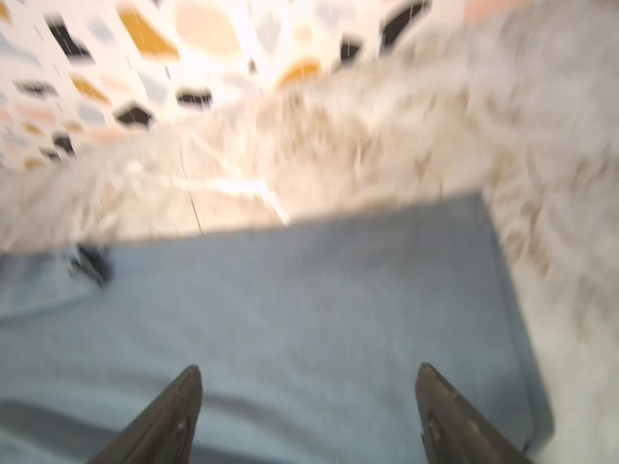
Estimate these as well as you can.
Which is closer to the camera if you compare pixel <416, 108> and pixel <17, 29>?

Pixel <416, 108>

Tell me which of pixel <141, 160> and pixel <554, 217> sits nearer to the lens.

Pixel <554, 217>

What's the depth of pixel <508, 444> in this frame? I need it in centimetres.

About 6.2 cm

